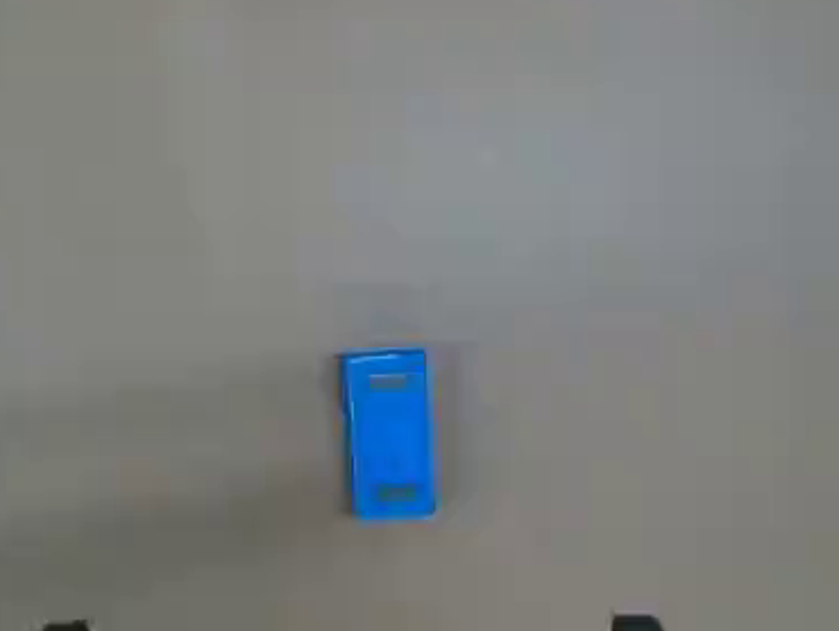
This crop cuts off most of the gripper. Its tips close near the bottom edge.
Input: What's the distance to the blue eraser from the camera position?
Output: ~0.557 m
